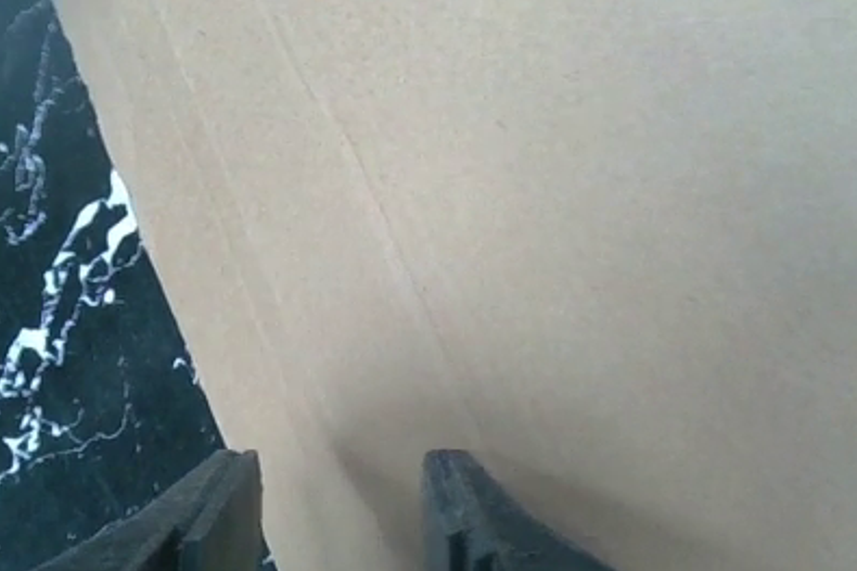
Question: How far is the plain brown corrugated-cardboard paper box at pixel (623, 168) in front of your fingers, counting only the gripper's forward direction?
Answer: Looks like 3.4 cm.

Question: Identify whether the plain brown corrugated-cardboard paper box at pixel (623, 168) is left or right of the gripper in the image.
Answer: Right, as far as I can tell.

